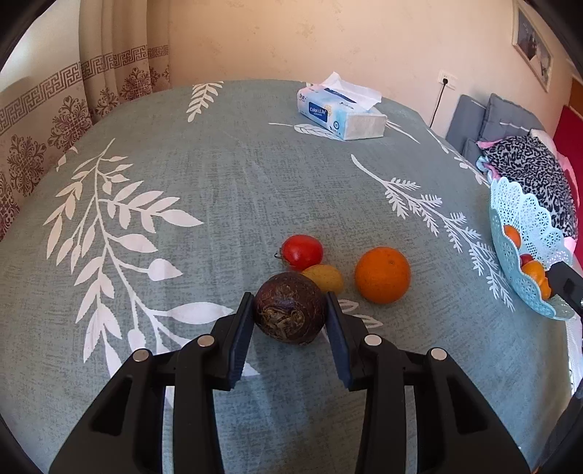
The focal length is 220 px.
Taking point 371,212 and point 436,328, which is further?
point 371,212

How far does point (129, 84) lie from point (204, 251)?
70.7cm

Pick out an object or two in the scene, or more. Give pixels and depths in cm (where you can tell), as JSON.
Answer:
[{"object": "basket", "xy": [525, 233]}, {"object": "orange", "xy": [383, 274], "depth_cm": 12.8}, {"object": "tissue pack", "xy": [341, 115], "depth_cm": 26.2}, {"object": "dark brown round fruit", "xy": [289, 308], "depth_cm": 10.1}, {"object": "small yellow fruit", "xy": [325, 278], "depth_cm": 13.1}, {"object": "red tomato", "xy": [302, 252], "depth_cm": 14.1}]

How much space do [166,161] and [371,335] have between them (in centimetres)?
25.9

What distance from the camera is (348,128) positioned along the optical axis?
10.68 inches

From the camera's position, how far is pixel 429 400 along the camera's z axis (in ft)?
0.159

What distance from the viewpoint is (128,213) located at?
0.170 m

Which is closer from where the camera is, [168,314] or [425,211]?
[168,314]

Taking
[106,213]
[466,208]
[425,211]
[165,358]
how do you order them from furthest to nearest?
[466,208] → [425,211] → [106,213] → [165,358]

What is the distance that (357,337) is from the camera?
83 mm

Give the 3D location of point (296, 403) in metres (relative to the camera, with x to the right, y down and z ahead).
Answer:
(0.004, 0.089, 0.100)

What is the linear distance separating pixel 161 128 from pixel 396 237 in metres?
0.350

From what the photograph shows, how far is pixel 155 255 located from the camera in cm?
14.8

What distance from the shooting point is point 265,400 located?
10.0cm

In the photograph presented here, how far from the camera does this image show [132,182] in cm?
19.4

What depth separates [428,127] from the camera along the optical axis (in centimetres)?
41.1

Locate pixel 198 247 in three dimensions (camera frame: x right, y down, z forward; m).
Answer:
(-0.068, 0.005, 0.159)

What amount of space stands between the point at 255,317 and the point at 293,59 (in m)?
1.095
